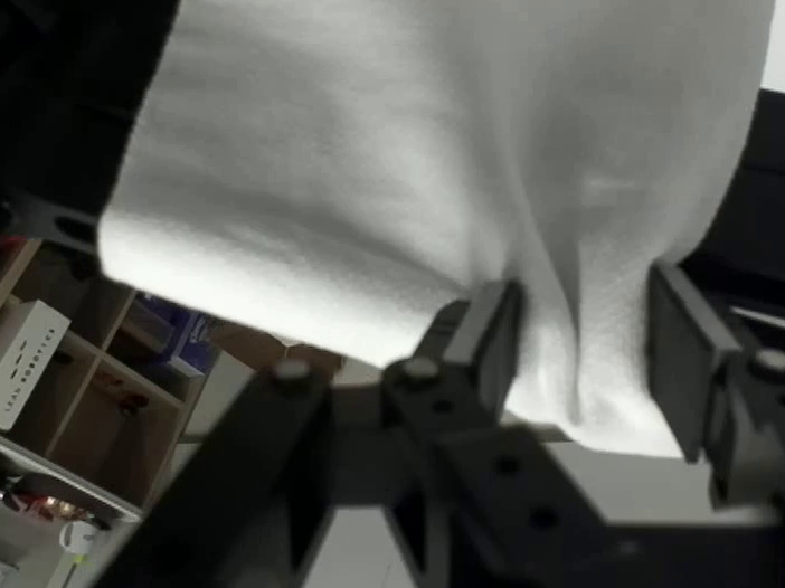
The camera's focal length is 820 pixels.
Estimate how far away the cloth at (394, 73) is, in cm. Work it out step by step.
Actual span ≈ 12.9 cm
Endpoints: (173, 26), (743, 149)
Span in the image = sqrt((743 - 173)^2 + (149 - 26)^2) = 583 px
Depth = focal length * actual span / span in the image = 820 * 12.9 / 583 = 18.1 cm
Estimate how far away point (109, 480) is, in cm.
248.8
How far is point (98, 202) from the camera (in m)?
0.178
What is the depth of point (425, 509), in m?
0.108
